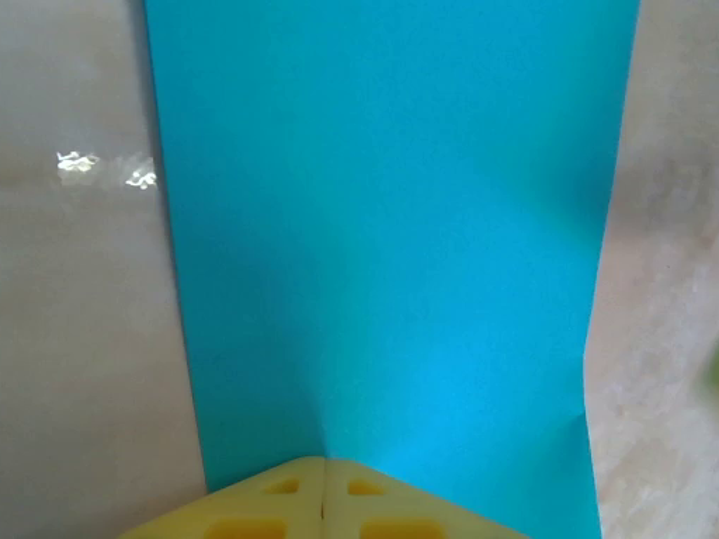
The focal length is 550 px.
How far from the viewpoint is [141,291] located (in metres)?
0.06

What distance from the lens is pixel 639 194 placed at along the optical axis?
120 millimetres

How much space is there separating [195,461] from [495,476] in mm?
68

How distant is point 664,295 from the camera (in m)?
0.14

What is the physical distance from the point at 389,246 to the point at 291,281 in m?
0.02

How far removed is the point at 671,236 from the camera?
0.443 ft

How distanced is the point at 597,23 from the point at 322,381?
0.07m

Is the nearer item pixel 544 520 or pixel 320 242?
pixel 320 242

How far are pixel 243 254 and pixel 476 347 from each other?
0.163ft

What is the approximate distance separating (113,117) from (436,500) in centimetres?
6.2

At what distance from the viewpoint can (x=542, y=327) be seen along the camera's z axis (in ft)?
0.36

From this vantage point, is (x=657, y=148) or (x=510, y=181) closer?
(x=510, y=181)

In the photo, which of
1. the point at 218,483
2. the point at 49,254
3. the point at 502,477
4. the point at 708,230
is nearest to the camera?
the point at 49,254

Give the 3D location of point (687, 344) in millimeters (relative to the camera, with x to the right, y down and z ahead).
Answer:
(91, 21, 159)

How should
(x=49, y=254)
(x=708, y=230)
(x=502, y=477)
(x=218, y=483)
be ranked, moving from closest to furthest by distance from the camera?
(x=49, y=254), (x=218, y=483), (x=502, y=477), (x=708, y=230)

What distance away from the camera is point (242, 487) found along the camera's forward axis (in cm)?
7.6

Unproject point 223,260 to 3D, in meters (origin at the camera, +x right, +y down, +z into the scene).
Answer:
(-0.016, -0.001, 0.064)

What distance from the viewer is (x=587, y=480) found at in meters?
0.14

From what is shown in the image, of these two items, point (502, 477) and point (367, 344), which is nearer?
point (367, 344)

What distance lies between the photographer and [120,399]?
0.06 meters

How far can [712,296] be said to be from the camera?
16.0 cm

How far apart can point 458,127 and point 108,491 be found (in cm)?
6.7

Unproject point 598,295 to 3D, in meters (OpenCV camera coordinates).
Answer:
(0.051, 0.006, 0.121)
